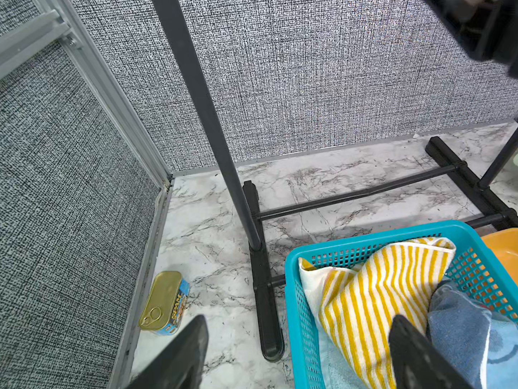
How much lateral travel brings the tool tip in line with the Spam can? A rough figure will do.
23 cm left.
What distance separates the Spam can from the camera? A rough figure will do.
41 cm.
